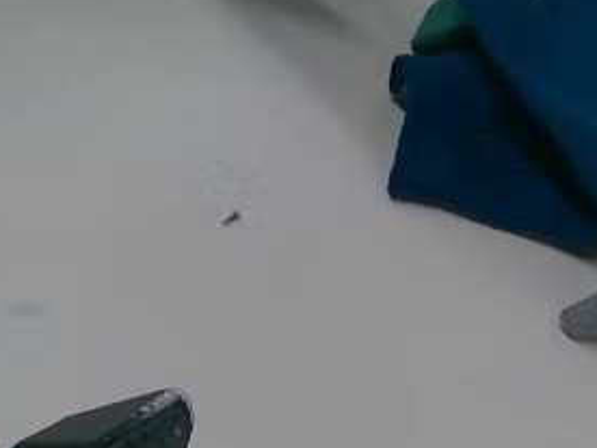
### Let me know whether the blue sock at pixel [537, 74] is farther from the camera than 10 centimeters.
yep

### How much further from the lens than the point at [325, 239] is the point at [429, 48] in cm?
6.1 centimeters

### Report the depth value at the point at [221, 245]. (Unit: cm)
23.7 centimeters

### I want to know how far the point at [314, 91] is from the camera. (Unit: cm)
28.5 centimeters

### Is the point at [228, 61] more than 60 centimeters from where the picture was taken?
nope

### Estimate depth: the point at [52, 340]. (Unit: cm)
21.3 centimeters

